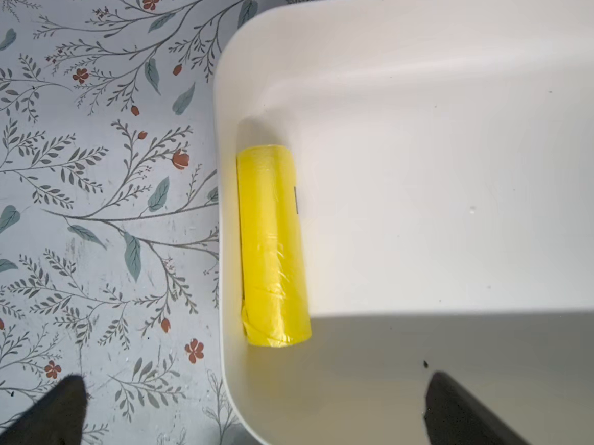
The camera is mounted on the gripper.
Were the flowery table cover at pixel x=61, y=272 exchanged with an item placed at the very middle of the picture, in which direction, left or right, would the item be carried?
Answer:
left
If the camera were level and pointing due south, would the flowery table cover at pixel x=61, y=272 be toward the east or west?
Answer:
east
